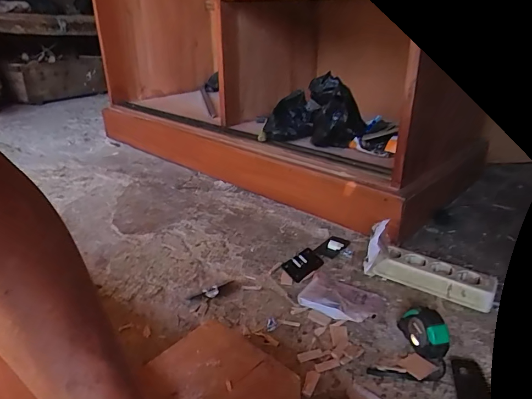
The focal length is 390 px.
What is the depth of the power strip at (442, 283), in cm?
68.9
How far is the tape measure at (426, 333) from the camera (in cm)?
57.6
